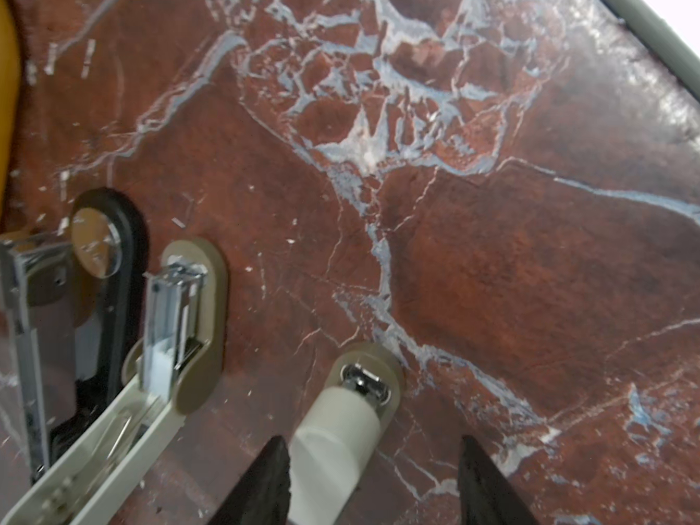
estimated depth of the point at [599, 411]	4.2 inches.
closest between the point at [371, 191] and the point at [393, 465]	The point at [371, 191].
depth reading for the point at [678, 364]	3.7 inches.
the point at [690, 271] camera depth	3.5 inches.
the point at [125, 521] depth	9.2 inches.
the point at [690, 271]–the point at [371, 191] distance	3.6 inches.
